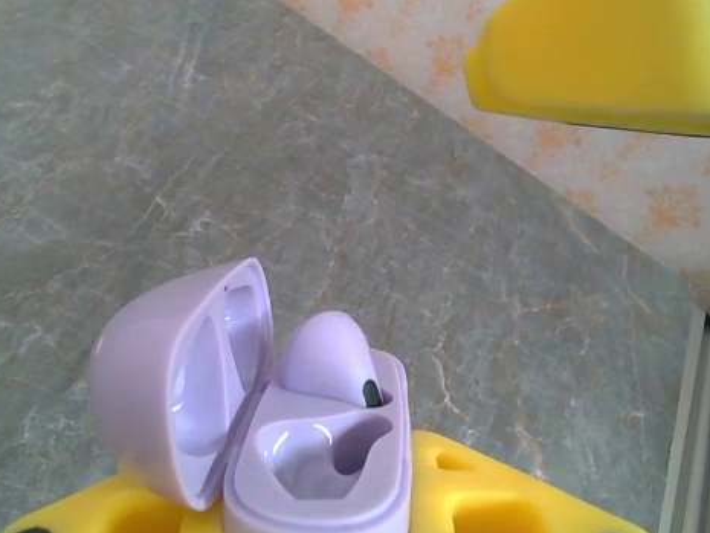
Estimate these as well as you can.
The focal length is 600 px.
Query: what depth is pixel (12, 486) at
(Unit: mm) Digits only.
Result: 238
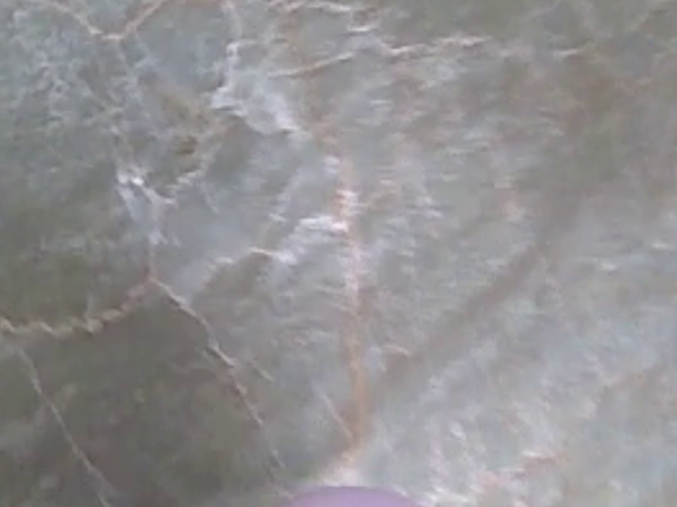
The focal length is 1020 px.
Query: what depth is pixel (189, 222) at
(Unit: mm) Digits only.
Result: 120
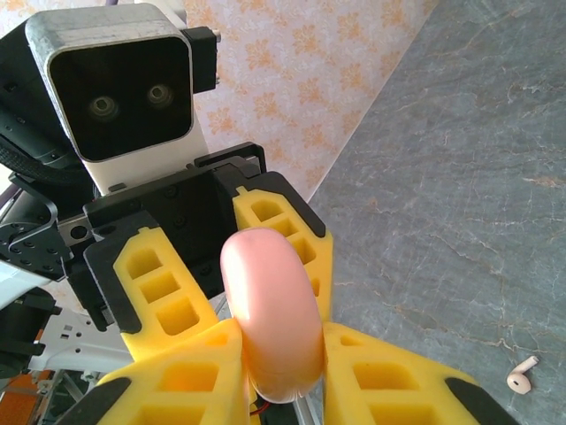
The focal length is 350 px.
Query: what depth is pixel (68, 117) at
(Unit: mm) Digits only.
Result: 104
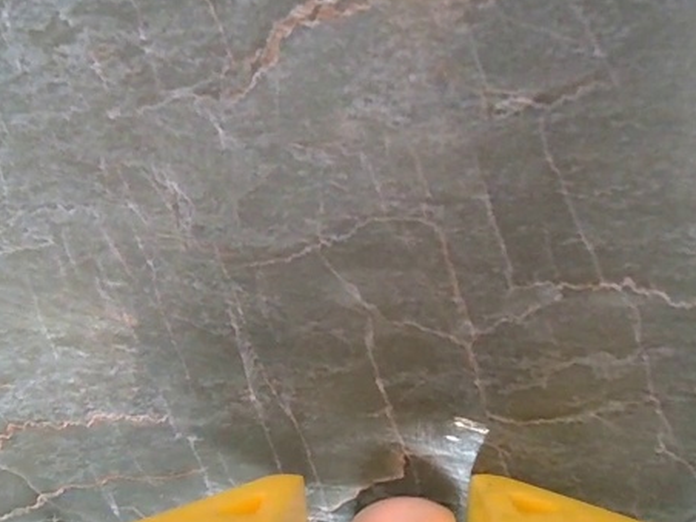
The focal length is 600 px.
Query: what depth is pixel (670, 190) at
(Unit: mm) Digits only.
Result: 68
